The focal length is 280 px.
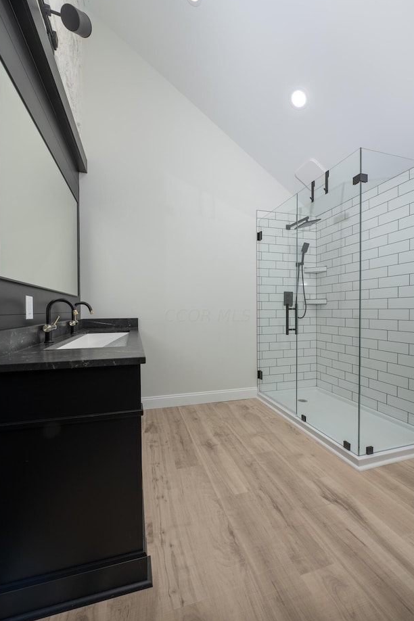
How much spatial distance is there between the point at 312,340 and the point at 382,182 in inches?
57.0

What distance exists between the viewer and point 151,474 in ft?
5.80

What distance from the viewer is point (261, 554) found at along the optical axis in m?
1.17

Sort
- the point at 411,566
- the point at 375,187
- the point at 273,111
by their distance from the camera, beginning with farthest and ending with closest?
the point at 273,111
the point at 375,187
the point at 411,566

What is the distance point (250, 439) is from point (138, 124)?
3.17 m

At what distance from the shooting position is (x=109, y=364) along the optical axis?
942 mm

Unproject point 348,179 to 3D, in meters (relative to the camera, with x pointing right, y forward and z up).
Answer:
(1.05, 2.07, 0.97)

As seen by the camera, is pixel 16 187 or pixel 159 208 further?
pixel 159 208

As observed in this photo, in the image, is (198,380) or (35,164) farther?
(198,380)

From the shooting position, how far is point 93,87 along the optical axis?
8.83 feet

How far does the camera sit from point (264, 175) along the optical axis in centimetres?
320

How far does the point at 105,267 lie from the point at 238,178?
1771 millimetres

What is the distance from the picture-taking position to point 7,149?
3.77 ft

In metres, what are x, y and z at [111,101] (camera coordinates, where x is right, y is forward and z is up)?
(-0.94, 2.74, 2.05)

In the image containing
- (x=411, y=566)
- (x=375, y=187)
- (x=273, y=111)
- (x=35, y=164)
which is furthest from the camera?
(x=273, y=111)

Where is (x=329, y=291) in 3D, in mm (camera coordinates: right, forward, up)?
(1116, 2529, 173)

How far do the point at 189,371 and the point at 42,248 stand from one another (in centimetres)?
187

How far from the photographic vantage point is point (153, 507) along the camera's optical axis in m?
1.47

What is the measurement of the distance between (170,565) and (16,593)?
54 centimetres

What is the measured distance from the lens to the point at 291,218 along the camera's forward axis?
2.87 m

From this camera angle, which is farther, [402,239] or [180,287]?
[180,287]

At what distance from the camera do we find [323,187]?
2.46 metres

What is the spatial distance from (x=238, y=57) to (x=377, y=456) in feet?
10.8
